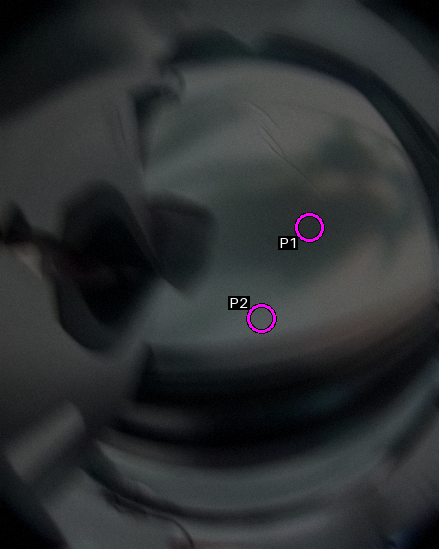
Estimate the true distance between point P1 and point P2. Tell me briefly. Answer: I'd say 121 mm.
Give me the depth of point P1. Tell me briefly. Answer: 143 mm.
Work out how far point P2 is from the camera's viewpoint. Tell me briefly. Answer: It's 143 mm away.
